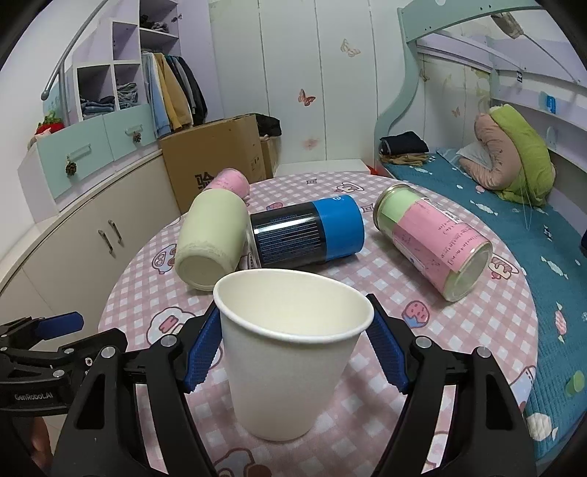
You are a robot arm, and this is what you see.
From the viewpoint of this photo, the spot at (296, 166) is 63 inches away.
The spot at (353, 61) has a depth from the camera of 46 inches.
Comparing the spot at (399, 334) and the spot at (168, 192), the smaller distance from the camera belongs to the spot at (399, 334).
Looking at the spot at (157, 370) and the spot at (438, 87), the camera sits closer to the spot at (157, 370).
